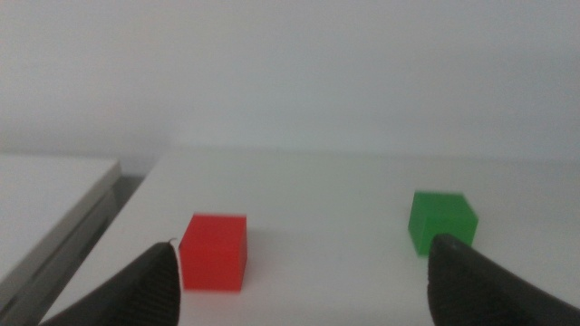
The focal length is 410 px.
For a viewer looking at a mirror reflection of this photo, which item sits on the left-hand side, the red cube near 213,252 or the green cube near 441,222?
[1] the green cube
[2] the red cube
1
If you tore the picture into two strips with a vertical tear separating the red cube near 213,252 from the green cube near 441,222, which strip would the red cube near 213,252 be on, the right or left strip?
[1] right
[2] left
2
